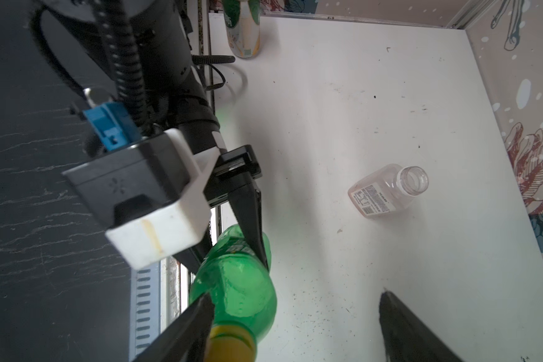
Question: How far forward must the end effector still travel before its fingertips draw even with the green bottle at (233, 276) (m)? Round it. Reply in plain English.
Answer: In the gripper's forward direction, the gap from the tips to the green bottle at (233, 276) measures 0.03m.

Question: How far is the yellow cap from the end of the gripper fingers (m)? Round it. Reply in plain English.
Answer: The distance separating the yellow cap from the fingertips is 0.04m.

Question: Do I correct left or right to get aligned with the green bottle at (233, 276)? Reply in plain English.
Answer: To grasp the green bottle at (233, 276), the jaws have to slide left.

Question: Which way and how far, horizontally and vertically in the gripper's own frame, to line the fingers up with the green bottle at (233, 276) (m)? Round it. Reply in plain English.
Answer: The sideways and vertical offset from the gripper's axis to the green bottle at (233, 276) is 0.04m to the left and 0.02m down.

